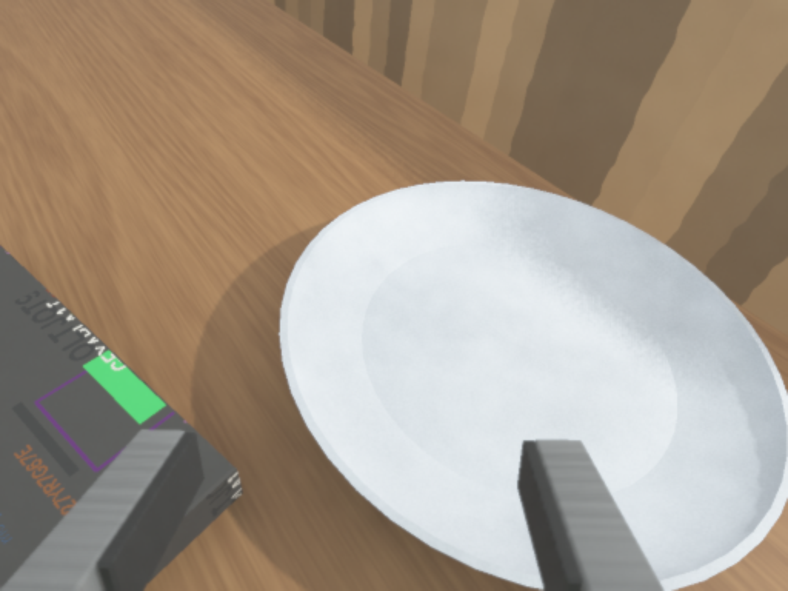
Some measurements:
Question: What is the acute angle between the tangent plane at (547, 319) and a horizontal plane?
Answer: Around 0 degrees

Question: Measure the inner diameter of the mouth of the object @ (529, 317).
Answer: Around 0.187 m

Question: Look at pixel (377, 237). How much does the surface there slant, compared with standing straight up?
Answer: Around 63 degrees

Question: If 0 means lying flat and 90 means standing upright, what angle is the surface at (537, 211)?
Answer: Around 34 degrees

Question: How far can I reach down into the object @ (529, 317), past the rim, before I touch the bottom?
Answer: Around 0.017 m

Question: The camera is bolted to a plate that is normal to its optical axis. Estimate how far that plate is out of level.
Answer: Around 45 degrees

